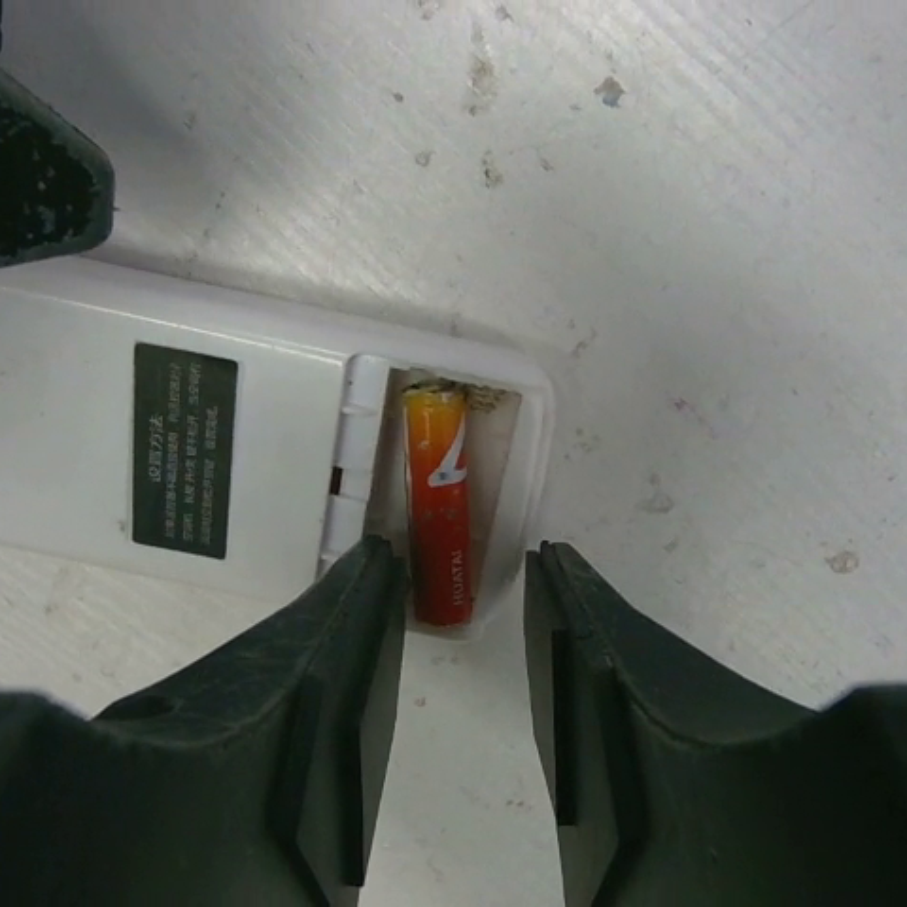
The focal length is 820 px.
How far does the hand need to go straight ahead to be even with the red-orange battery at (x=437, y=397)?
0.4 inches

